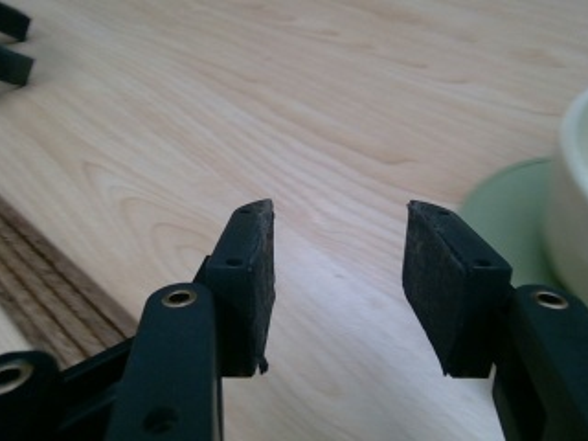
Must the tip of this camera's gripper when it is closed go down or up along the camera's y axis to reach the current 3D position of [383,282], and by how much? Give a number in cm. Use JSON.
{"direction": "down", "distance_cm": 2.2}

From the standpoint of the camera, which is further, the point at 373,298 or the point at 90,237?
the point at 90,237

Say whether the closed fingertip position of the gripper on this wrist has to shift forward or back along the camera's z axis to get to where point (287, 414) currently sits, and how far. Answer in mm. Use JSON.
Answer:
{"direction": "forward", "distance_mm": 38}

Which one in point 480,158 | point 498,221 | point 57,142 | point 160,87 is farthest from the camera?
point 160,87

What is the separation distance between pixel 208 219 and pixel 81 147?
0.112 meters

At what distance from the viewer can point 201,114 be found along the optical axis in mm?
275

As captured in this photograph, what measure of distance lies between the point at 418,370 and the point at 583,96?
4.90 inches

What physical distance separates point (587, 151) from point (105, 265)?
22.6 cm

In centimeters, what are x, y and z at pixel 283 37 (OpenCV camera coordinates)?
(-0.8, -15.5, 33.8)

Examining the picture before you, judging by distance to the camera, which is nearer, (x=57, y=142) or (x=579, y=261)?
(x=579, y=261)

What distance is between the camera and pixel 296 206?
0.216 metres

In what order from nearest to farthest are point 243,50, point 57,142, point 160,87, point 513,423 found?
point 513,423 → point 57,142 → point 160,87 → point 243,50

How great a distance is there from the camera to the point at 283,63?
312 millimetres

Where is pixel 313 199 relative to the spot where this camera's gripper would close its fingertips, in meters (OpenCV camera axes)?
(-0.002, -0.018, 0.107)

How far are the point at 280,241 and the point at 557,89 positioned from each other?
22.7 centimetres

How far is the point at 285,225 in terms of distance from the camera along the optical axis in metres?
0.209

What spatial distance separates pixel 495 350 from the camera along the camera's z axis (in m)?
0.074

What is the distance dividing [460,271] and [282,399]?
0.347ft

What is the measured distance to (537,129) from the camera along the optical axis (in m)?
0.245

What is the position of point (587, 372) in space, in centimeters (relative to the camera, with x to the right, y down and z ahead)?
(4.0, 2.1, 5.3)

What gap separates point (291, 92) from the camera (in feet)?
0.938

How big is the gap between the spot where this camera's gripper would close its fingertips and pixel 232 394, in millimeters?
84

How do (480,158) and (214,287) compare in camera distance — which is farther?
(480,158)

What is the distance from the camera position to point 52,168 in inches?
9.86

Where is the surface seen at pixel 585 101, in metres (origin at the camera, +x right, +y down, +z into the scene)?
(0.110, -0.045, 0.146)

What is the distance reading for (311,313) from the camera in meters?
0.176

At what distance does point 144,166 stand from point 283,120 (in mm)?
93
